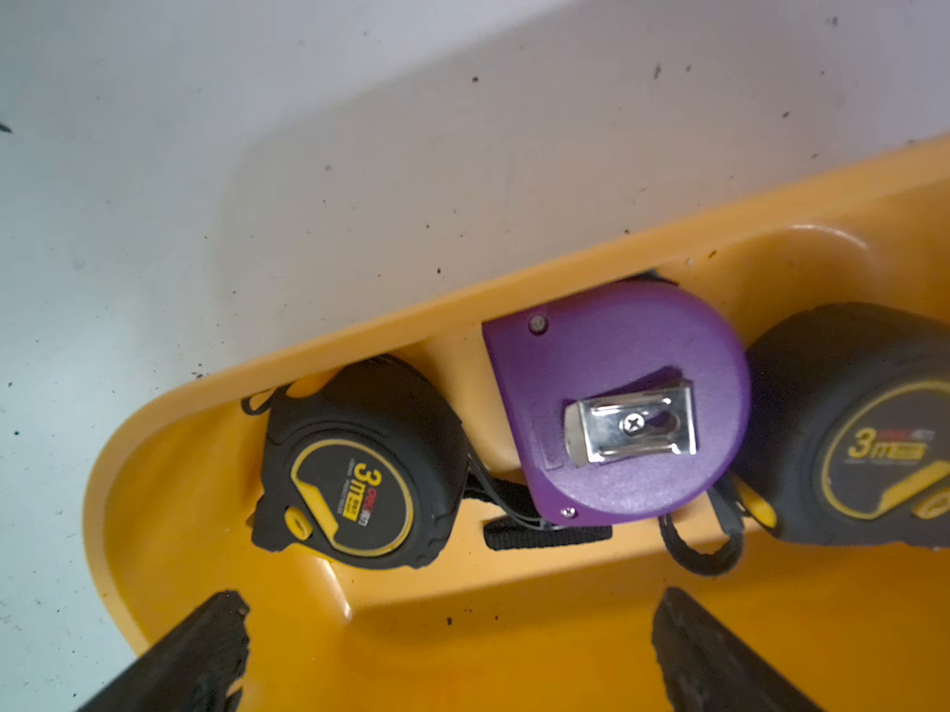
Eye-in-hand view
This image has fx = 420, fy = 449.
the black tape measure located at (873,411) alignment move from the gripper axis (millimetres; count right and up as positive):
[+104, +33]
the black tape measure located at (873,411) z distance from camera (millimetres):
104
